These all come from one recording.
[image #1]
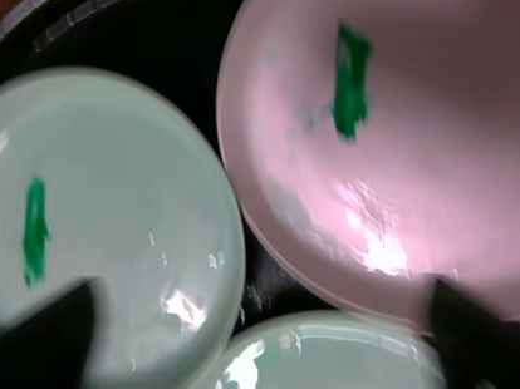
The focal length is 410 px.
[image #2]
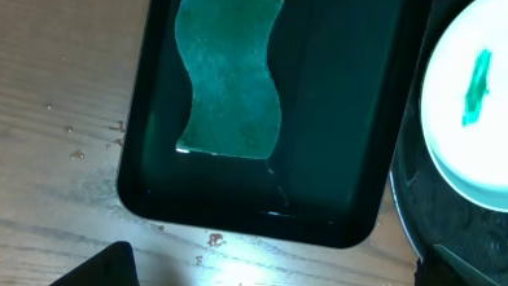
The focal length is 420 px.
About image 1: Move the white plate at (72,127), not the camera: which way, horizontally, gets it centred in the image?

Right.

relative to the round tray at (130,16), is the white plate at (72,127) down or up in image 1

Down.

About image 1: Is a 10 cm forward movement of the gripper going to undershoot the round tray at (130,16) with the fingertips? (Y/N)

Y.

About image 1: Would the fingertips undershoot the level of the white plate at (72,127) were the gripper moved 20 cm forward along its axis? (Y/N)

N.

